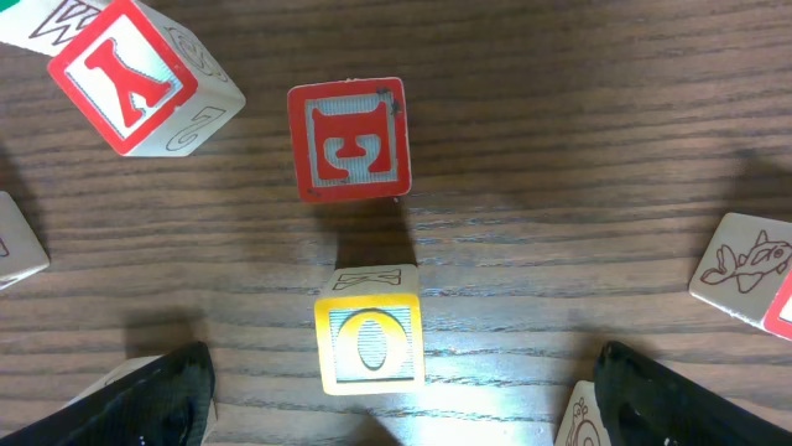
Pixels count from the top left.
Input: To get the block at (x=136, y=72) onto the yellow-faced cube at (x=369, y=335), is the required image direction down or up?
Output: down
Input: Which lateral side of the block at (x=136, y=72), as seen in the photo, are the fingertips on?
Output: right
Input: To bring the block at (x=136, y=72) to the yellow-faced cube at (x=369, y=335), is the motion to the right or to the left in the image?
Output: right
